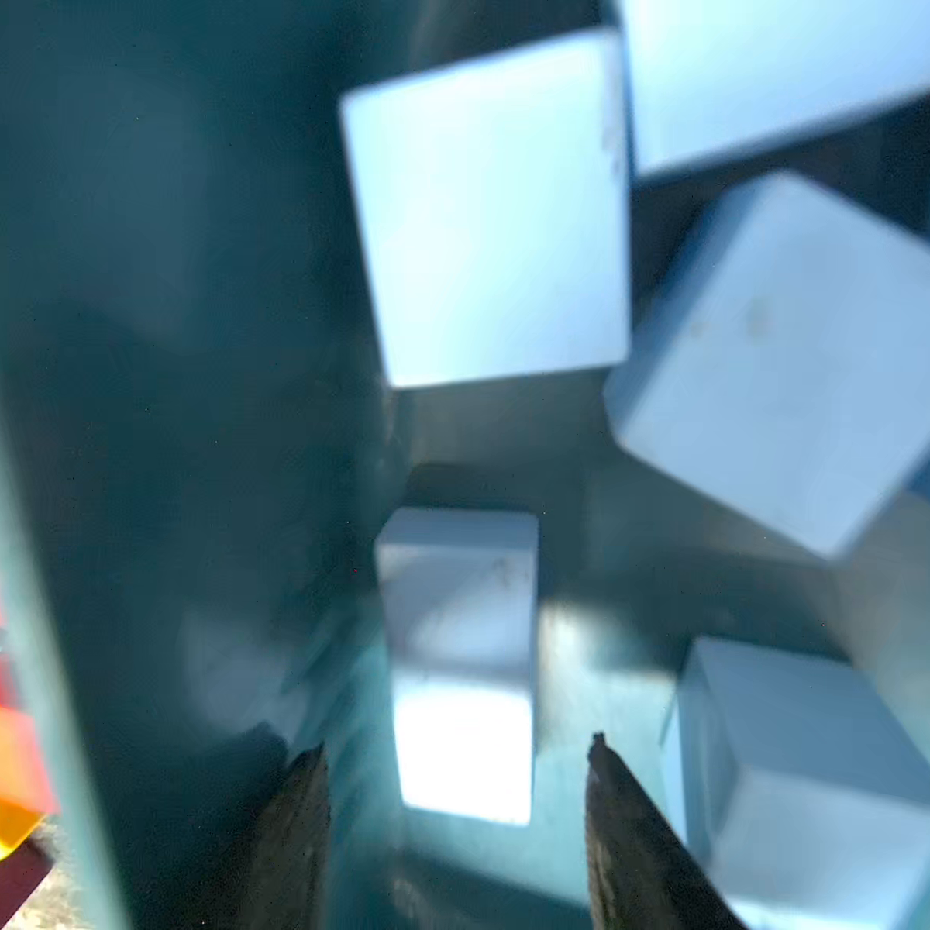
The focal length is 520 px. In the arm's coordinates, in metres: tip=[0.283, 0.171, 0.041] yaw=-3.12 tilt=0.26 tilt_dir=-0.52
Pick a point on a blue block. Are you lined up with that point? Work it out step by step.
Blue block: at (463, 659)
Going straight down, the gripper lands at: (460, 740)
Offset right in the image ≈ 0.000 m
Offset up in the image ≈ 0.018 m
Image right, in the arm's axes = (cos(yaw), sin(yaw)) = (cos(-3.12), sin(-3.12)) = (-1.000, -0.022)
Image up, in the arm's axes = (-sin(yaw), cos(yaw)) = (0.022, -1.000)
Move = offset right × image right + offset up × image up = 0.000 × (-1.000, -0.022) + 0.018 × (0.022, -1.000) = (0.000, -0.018) m
New position = tip + move = (0.283, 0.171) + (0.000, -0.018) = (0.283, 0.153) m
Length of the move = √(0.000² + (-0.018)²) = 0.018 m
Lined up (within 0.02 m)? 0.018 < 0.02, so yes
